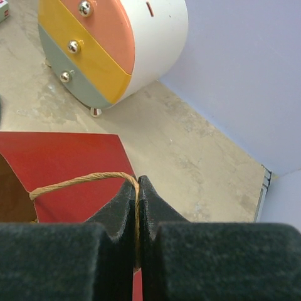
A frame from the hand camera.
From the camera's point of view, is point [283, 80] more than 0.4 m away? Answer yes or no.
Yes.
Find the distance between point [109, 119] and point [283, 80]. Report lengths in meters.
Roughly 0.397 m.
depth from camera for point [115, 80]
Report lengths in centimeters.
Roughly 40.9 cm.
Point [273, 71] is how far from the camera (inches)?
Roughly 21.8 in.
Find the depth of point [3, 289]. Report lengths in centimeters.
Roughly 2.8 cm.
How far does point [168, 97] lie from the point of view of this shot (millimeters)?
Roughly 673 mm.
